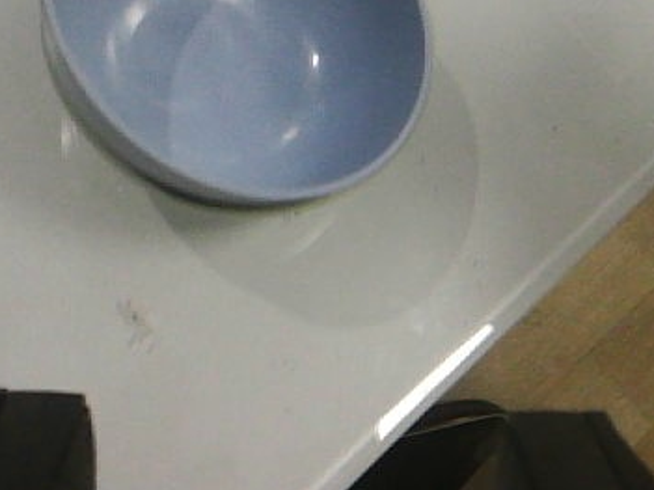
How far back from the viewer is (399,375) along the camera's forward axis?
0.356 metres

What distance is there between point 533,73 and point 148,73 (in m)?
0.165

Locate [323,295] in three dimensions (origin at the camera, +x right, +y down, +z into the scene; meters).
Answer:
(-0.001, 0.020, 0.356)

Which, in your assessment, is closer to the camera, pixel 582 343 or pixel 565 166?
pixel 565 166

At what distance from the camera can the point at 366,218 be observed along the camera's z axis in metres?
0.367

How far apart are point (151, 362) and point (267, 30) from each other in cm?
13.8

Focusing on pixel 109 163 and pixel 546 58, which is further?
pixel 546 58

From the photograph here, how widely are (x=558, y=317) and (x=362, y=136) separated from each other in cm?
98.4

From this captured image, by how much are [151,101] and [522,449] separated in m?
0.283

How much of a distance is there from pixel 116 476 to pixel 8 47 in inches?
6.58

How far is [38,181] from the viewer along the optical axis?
34.2 centimetres

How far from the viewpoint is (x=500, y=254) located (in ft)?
1.235

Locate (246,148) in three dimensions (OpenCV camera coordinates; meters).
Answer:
(-0.032, -0.039, 0.364)

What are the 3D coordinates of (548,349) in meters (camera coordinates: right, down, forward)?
(0.299, 0.141, 1.239)

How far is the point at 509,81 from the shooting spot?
39.5cm

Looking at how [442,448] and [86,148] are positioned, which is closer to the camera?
[86,148]

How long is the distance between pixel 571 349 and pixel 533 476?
3.927ft

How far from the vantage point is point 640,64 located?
1.348 ft

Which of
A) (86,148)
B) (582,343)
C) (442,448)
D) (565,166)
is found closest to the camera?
(86,148)

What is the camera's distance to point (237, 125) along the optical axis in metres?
0.365

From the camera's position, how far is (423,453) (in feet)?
3.331

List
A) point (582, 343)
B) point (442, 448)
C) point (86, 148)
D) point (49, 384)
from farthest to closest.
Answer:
point (582, 343) → point (442, 448) → point (86, 148) → point (49, 384)

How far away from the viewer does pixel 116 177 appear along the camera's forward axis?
349 millimetres
